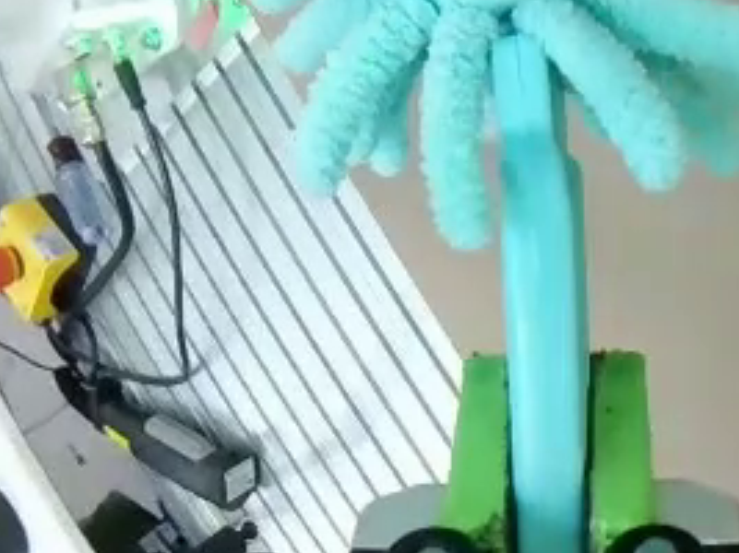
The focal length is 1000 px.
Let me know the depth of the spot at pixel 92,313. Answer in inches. Approx. 34.0 inches.
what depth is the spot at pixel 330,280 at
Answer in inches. Approx. 27.0 inches.
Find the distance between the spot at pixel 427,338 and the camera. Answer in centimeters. Approx. 64.9 centimeters.
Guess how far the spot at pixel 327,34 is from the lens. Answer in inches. Approx. 4.6 inches.
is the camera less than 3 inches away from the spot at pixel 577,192 No.
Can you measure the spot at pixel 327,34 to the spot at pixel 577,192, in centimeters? Approx. 3.5 centimeters.
